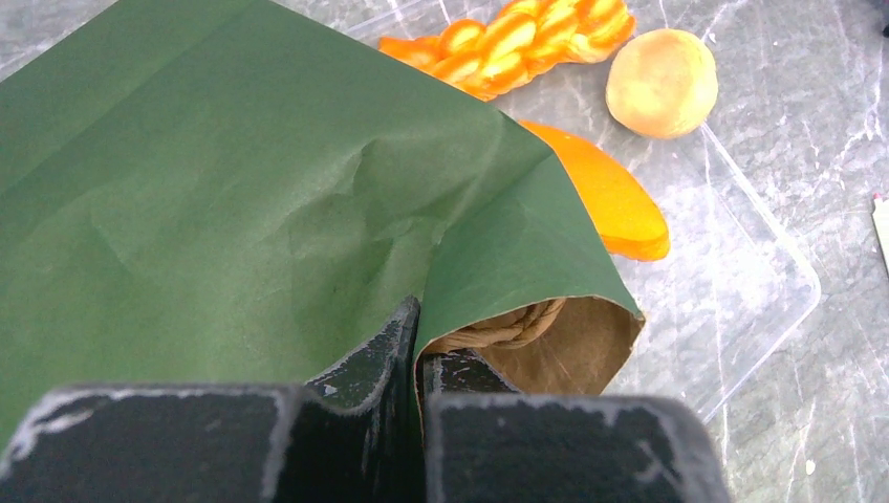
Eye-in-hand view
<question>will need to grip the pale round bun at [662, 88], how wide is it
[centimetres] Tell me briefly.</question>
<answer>7.9 cm or so.</answer>
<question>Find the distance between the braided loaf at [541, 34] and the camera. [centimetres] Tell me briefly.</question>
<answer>Close to 34.4 cm.</answer>
